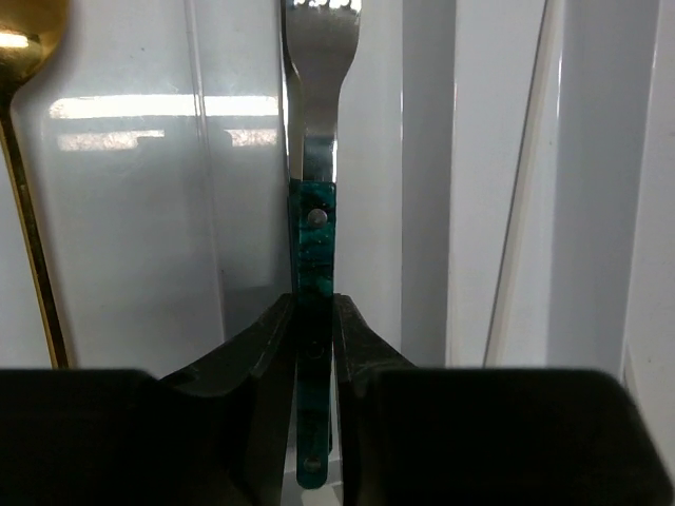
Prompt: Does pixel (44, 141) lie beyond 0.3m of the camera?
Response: no

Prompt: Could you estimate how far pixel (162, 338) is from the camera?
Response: ~15.7cm

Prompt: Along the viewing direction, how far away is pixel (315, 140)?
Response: ~13.4cm

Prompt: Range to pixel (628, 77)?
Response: ~17.3cm

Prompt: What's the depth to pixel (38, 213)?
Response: ~13.4cm

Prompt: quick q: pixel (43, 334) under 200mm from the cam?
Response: yes

